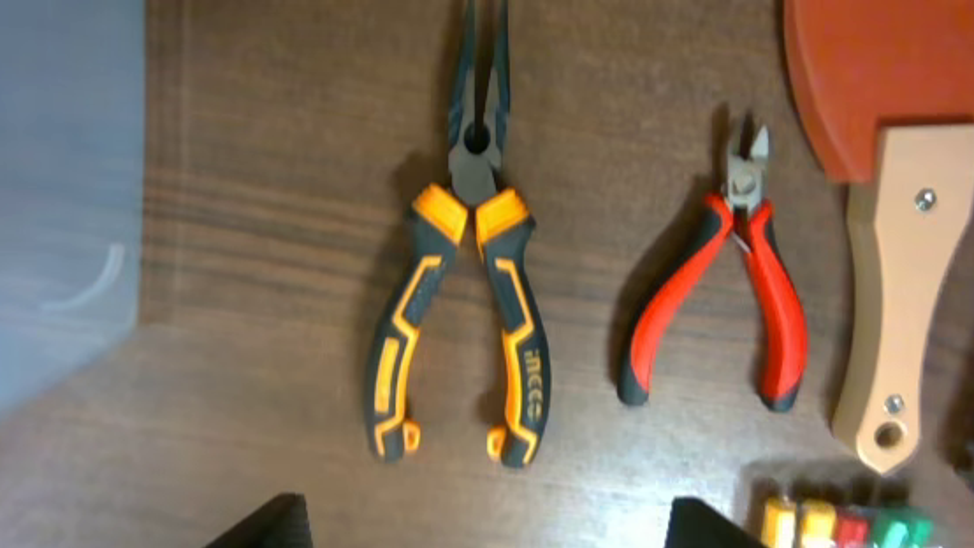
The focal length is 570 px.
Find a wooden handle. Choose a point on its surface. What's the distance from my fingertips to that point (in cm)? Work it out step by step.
Where the fingertips would meet: at (480, 523), depth ~ 9.5 cm
Wooden handle: at (906, 209), depth ~ 19.6 cm
Ahead = object depth - fingertip depth = 19.6 - 9.5 = 10.1 cm
Right of the fingertips ~ 14.8 cm
Down from the fingertips ~ -7.1 cm
Distance = sqrt(ahead**2 + right**2 + down**2) = sqrt(10.1**2 + 14.8**2 + (-7.1)**2) = 19.3 cm
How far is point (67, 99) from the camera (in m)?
0.15
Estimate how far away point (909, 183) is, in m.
0.19
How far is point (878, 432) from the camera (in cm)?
22.0
